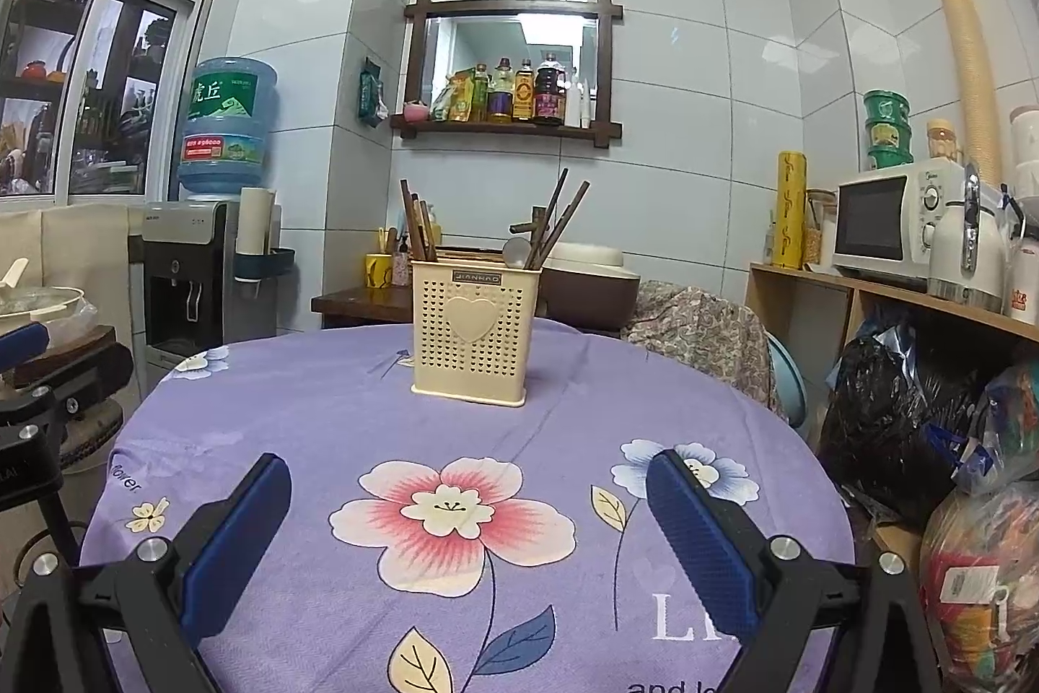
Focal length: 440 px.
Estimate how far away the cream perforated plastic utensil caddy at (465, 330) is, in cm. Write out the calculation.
Physical size: about 12.9 cm
Edge pixels: (414, 324), (529, 338)
Size in pixels = sqrt((529 - 414)^2 + (338 - 324)^2) = 116 px
Depth = focal length * physical size / size in pixels = 440 * 12.9 / 116 = 48.9 cm
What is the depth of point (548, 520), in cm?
29.0
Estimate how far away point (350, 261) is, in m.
1.332
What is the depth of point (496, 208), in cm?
144.9
